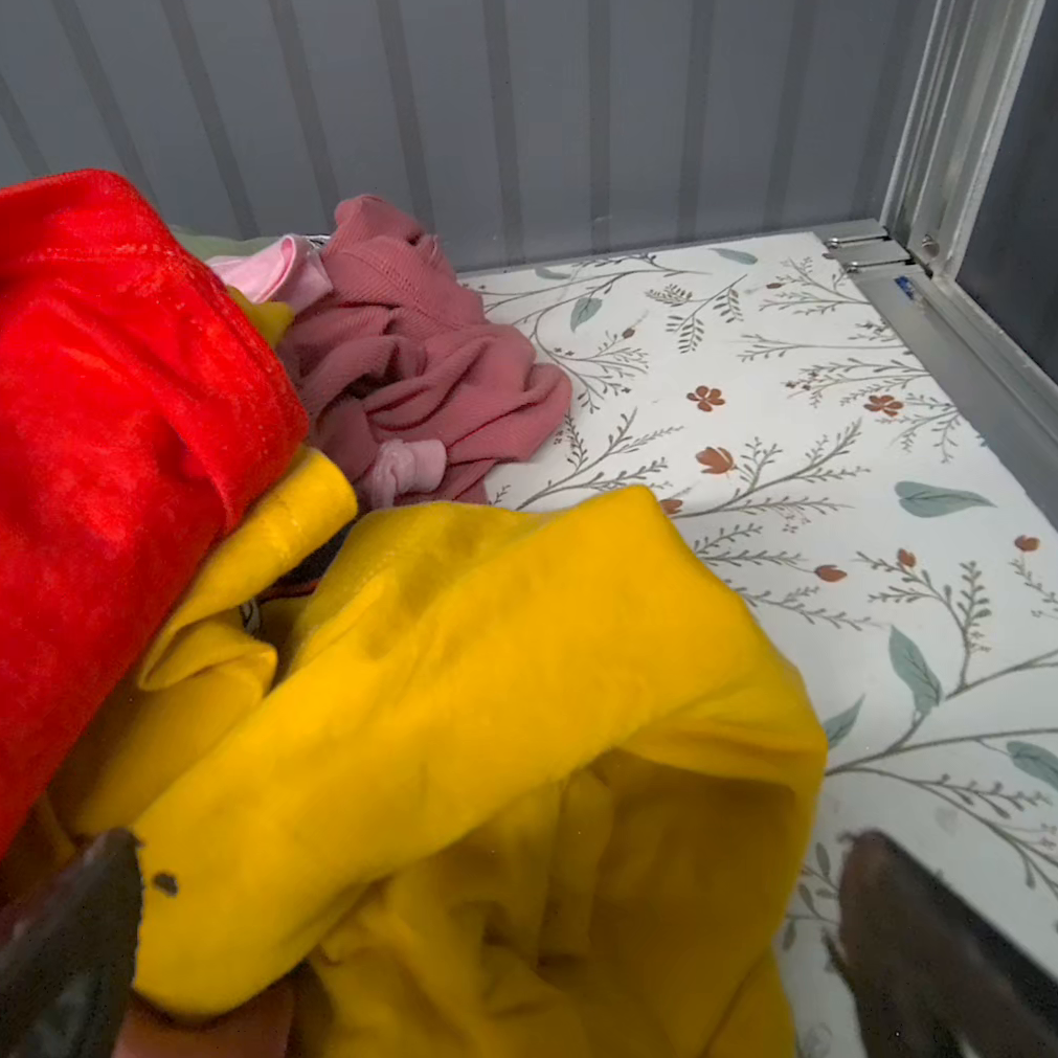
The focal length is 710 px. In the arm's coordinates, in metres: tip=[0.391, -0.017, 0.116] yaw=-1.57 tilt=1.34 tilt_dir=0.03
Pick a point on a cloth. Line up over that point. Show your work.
Cloth: at (503, 811)
Spot straight below the gripper: (519, 1036)
Gap right in the picture ~ -0.001 m
Gap up in the picture ~ 0.028 m
Picture right, in the arm's axes = (cos(yaw), sin(yaw)) = (cos(-1.57), sin(-1.57)) = (0.001, -1.000)
Picture up, in the arm's axes = (-sin(yaw), cos(yaw)) = (1.000, 0.001)
Move = gap right * picture right + gap up * picture up = -0.001 * (0.001, -1.000) + 0.028 * (1.000, 0.001) = (0.028, 0.001) m
New position = tip + move = (0.391, -0.017) + (0.028, 0.001) = (0.419, -0.016) m
Distance to move = sqrt(0.028**2 + 0.001**2) = 0.028 m
Lined up before moving (within 0.02 m)? 0.028 >= 0.02, so no
